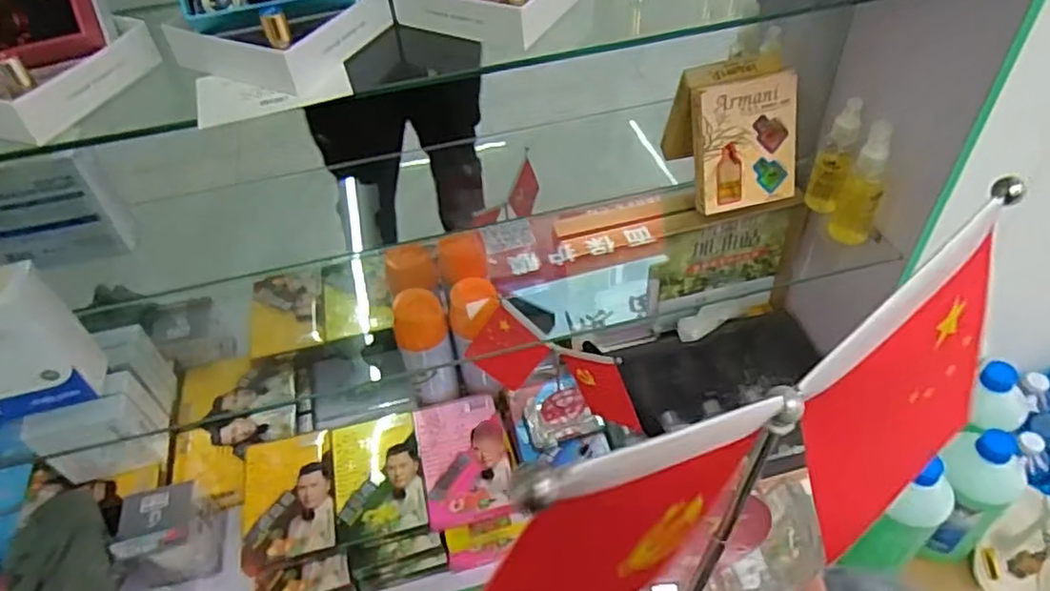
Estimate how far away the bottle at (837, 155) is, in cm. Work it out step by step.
Opposite edges: (858, 97), (814, 212)
Real span ≈ 13.3 cm
Apparent span = √((858 - 814)² + (212 - 97)²) = 123 px
Focal length ≈ 690 px
Depth = focal length · real span / apparent span = 690 · 13.3 / 123 = 74.6 cm
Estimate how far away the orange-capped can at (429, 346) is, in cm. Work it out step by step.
Opposite edges: (412, 288), (434, 404)
Real span ≈ 15.1 cm
Apparent span = √((434 - 412)² + (404 - 288)²) = 118 px
Depth = focal length · real span / apparent span = 690 · 15.1 / 118 = 88.3 cm
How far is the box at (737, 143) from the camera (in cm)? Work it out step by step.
Opposite edges: (728, 59), (728, 212)
Real span ≈ 17.4 cm
Apparent span = 212 - 59 = 153 px
Depth = focal length · real span / apparent span = 690 · 17.4 / 153 = 78.5 cm
